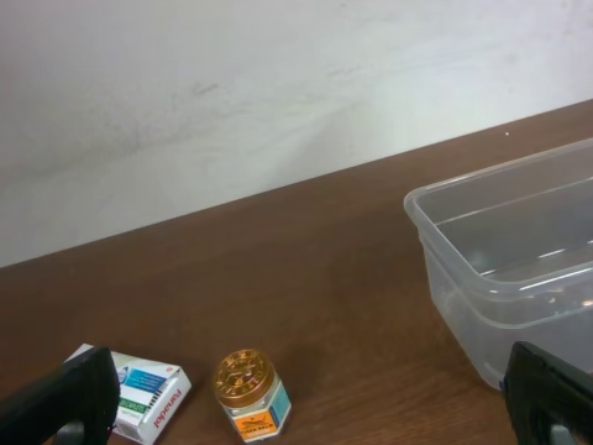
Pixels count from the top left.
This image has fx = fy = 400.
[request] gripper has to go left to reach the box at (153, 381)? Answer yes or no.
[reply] yes
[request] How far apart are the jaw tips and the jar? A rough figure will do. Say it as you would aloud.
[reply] eighteen centimetres
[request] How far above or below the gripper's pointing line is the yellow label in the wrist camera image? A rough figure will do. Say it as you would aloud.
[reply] down sixteen centimetres
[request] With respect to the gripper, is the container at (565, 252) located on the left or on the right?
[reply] right
